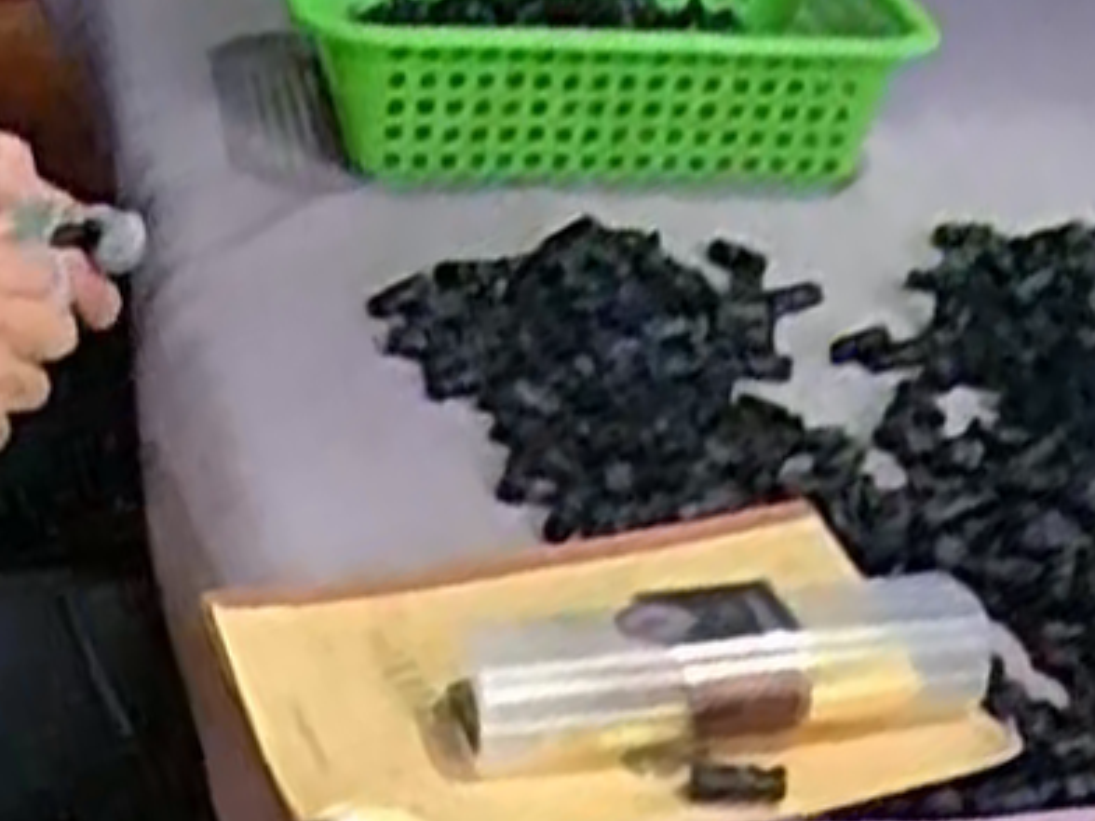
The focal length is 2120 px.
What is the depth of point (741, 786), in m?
0.595
